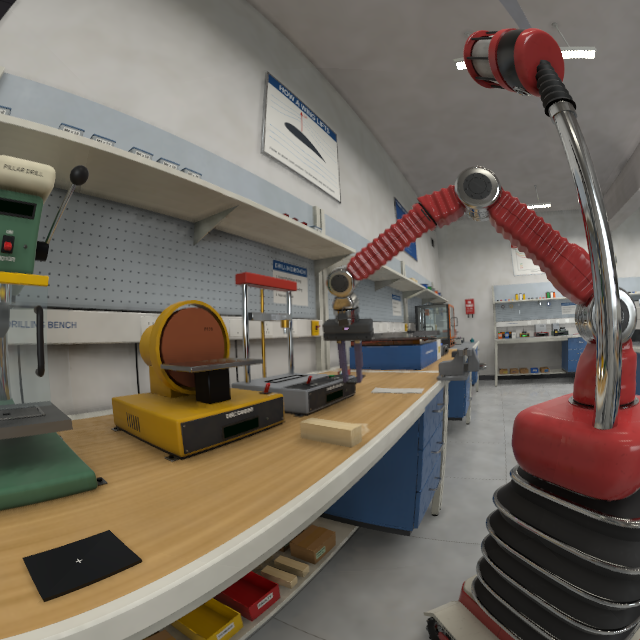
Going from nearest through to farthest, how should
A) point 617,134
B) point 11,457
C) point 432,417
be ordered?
point 11,457
point 432,417
point 617,134

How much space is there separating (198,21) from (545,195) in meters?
5.435

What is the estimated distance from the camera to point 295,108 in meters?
1.735

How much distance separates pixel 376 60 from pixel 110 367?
2.711 metres

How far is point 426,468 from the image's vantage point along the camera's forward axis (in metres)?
1.124

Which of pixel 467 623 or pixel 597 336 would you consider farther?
pixel 467 623

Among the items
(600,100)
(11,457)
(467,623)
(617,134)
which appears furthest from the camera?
(617,134)

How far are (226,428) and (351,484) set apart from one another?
25.6 centimetres

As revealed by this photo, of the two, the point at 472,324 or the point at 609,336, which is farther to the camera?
the point at 472,324

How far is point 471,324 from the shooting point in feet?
18.502

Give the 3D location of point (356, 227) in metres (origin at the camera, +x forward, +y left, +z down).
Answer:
(2.454, -0.289, -0.732)

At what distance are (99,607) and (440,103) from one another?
351.2 centimetres

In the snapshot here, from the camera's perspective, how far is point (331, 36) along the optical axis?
169.5 centimetres

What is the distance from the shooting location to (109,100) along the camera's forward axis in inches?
29.53

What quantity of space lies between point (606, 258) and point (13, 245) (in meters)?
0.893

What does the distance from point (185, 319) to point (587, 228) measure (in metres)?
0.801

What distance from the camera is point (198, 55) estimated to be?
106.2 centimetres

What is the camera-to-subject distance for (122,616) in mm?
137

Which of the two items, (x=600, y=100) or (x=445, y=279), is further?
(x=445, y=279)

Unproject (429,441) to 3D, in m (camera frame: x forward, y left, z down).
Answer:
(1.159, -0.434, 0.482)

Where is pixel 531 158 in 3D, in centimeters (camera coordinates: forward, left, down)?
(316.0, -274.7, -209.8)

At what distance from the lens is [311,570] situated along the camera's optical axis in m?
0.890

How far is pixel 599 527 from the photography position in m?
0.330
